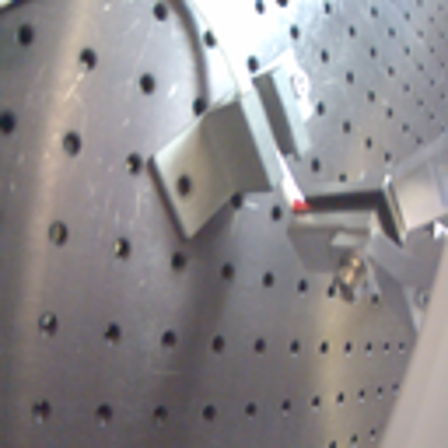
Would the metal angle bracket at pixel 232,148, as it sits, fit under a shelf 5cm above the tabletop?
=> yes
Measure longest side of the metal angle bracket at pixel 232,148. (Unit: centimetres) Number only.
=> 4.4
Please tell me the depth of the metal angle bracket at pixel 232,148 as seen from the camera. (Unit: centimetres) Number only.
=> 14.6
